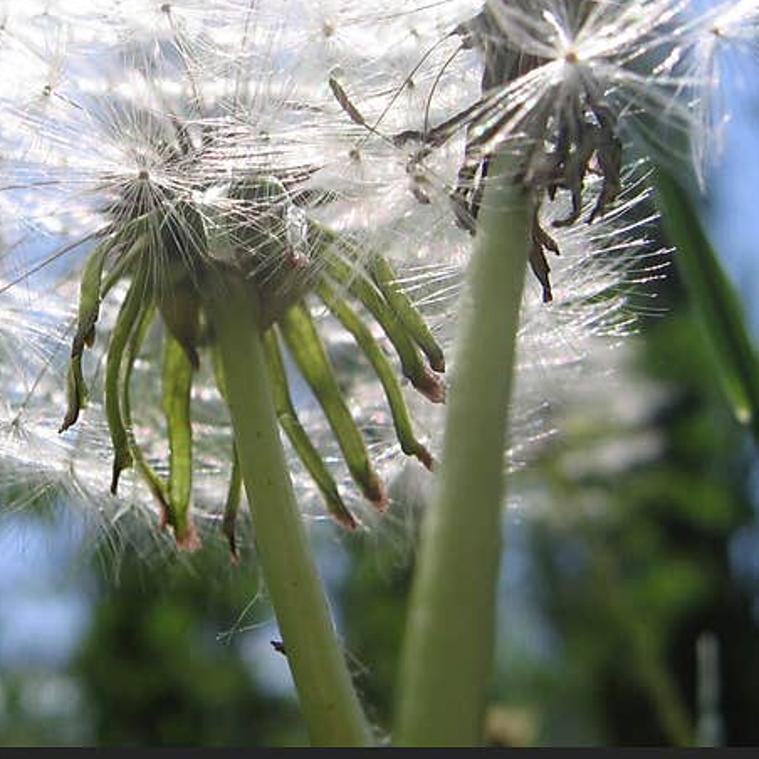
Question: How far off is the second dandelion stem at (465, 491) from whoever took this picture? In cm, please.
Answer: Close to 12.1 cm.

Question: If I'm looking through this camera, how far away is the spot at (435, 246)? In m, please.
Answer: It's roughly 0.157 m from the lens.

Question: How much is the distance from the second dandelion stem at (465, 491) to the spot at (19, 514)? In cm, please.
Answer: About 6.0 cm.

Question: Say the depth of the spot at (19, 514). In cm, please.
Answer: That's 17.4 cm.

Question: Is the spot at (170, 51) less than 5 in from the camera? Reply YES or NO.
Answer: NO

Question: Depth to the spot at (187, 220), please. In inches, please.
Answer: That's 6.0 in.

